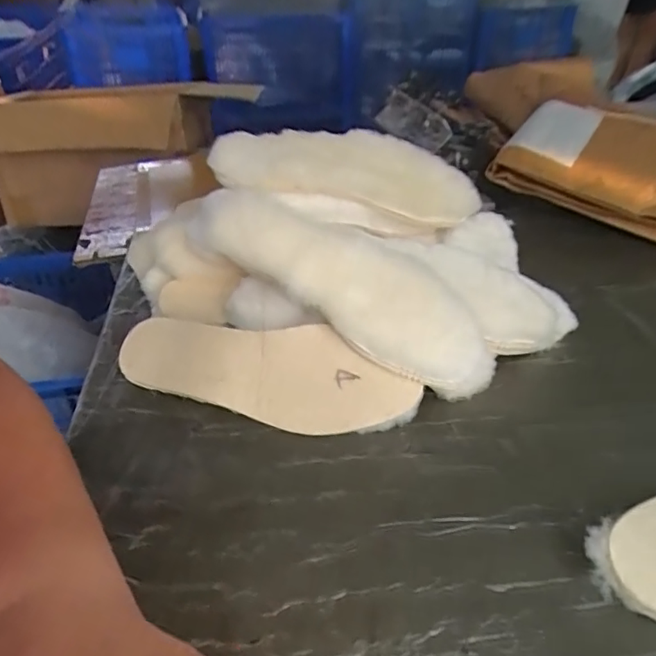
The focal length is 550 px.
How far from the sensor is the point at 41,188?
3.735 ft

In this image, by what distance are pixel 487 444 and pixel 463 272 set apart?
15.1 centimetres

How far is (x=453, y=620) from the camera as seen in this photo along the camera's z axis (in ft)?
1.071

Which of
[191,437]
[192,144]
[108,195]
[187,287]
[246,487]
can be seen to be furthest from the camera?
[192,144]

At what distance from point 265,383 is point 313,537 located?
0.129m

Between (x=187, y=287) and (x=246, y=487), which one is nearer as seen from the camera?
(x=246, y=487)

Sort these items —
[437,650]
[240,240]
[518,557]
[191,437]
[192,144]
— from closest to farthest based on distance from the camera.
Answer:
[437,650] < [518,557] < [191,437] < [240,240] < [192,144]

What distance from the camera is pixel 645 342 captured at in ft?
1.768

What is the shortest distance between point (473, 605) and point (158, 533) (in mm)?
206

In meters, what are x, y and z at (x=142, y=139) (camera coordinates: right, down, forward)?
(-0.355, -0.361, 1.048)

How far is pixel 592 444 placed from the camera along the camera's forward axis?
0.438 metres

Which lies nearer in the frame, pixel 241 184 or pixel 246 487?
pixel 246 487

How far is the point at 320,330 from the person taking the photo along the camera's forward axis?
0.451 metres

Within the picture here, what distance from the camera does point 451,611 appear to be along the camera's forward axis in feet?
1.086

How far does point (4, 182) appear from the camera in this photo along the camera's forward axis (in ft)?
3.728

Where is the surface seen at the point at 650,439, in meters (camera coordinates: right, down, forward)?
(0.263, 0.091, 0.447)

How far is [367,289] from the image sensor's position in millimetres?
432

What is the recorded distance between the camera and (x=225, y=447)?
0.426m

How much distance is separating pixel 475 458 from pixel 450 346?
3.44 inches

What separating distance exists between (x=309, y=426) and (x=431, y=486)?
103 millimetres

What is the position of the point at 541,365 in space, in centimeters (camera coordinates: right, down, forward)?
(20.0, 3.5, 51.2)

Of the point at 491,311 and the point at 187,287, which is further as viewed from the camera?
the point at 187,287

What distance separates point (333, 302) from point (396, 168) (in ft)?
0.537
